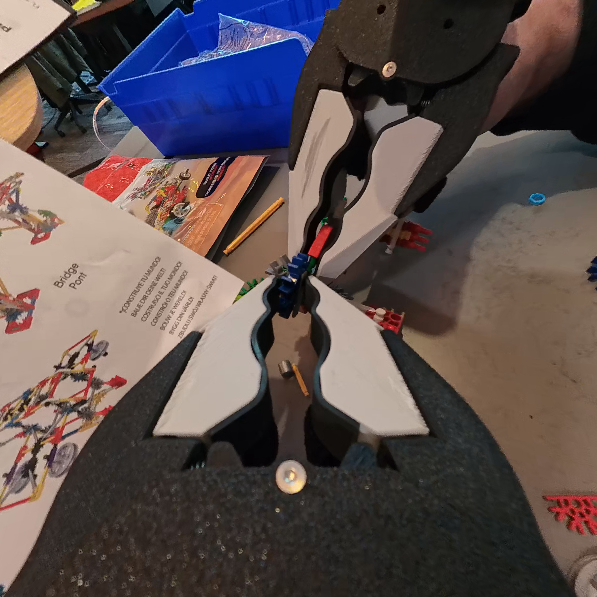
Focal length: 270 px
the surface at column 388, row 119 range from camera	150 millimeters
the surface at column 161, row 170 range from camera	383 millimeters
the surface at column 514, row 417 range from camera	149 millimeters
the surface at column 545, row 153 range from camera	228 millimeters
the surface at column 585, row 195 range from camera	201 millimeters
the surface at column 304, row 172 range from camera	147 millimeters
